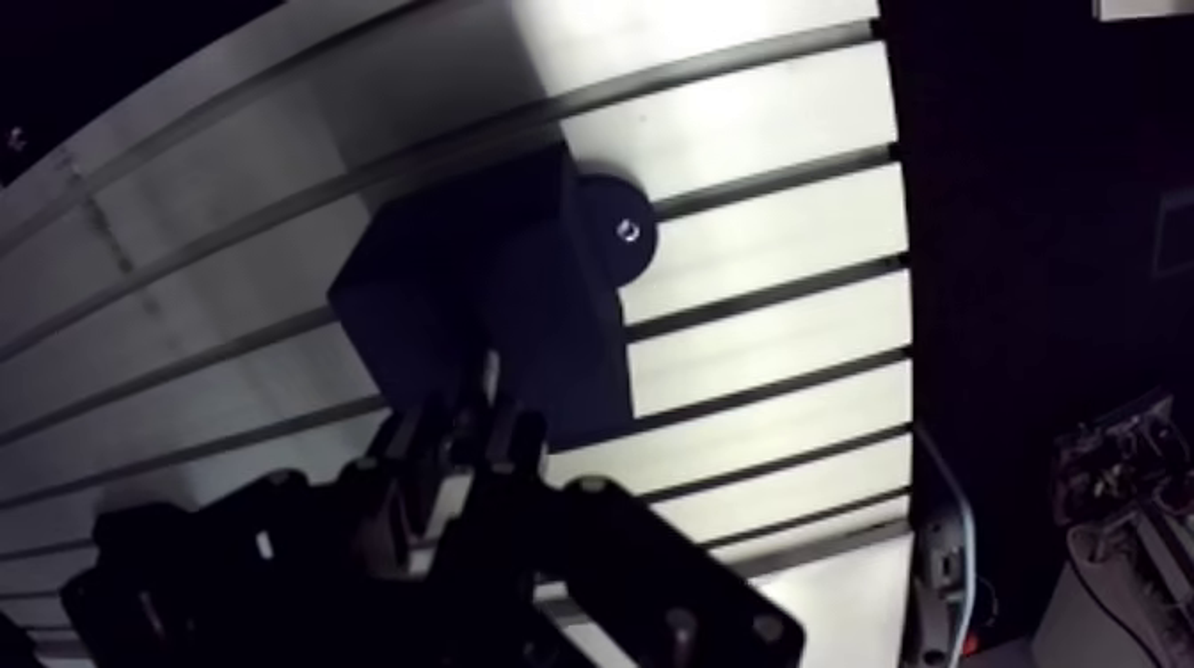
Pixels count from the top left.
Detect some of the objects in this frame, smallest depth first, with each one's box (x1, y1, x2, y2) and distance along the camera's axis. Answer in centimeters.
1. dark blue box: [329, 144, 633, 444]; 19.2 cm
2. black round disc: [579, 174, 657, 288]; 24.3 cm

